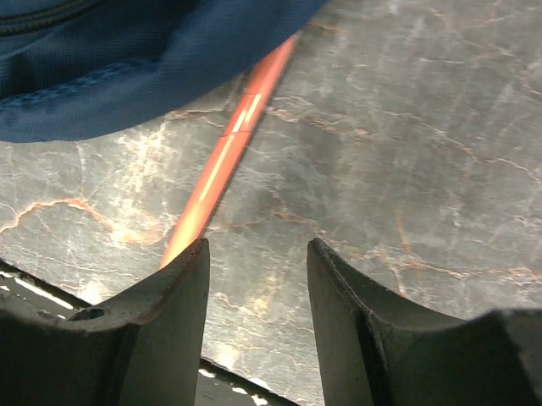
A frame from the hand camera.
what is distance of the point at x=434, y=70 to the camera Around 15.6 centimetres.
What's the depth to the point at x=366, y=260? About 17.9 centimetres.
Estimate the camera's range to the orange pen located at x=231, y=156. That's 16.6 centimetres.
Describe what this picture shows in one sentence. Two dark gripper fingers point towards a slim orange stick that lies on a grey, marble-patterned surface, partly covered by a navy blue fabric item with a zip.
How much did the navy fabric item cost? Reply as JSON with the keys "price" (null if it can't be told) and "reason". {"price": null, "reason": "No price tag or label is visible, and the cost can't be told from the photo."}
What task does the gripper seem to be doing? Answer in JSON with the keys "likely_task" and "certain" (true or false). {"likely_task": "possibly reaching to pick up the orange stick, or moving it relative to the navy fabric item", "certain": false}
